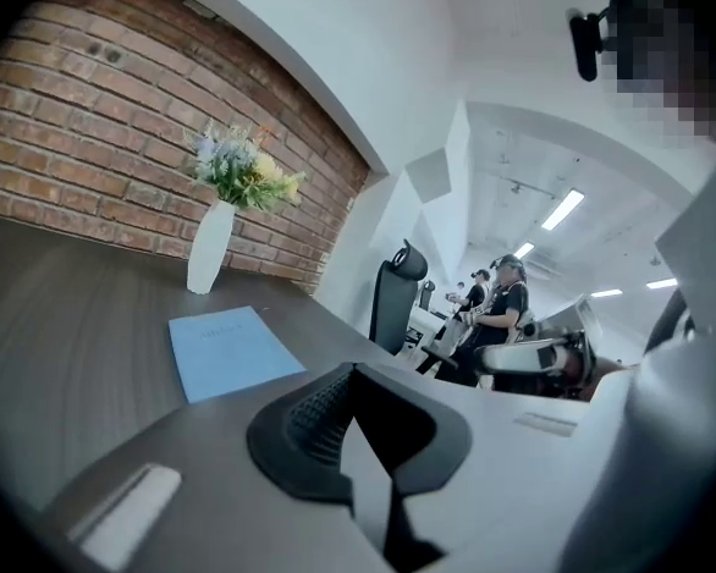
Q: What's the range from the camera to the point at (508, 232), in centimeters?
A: 370.3 cm
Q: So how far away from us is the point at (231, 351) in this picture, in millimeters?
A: 251 mm
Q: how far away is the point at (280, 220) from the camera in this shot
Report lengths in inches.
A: 25.0 in
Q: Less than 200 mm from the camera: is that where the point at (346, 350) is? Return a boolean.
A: false
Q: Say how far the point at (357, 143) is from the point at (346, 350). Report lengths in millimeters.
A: 782 mm
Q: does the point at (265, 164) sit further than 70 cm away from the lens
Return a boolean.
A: false
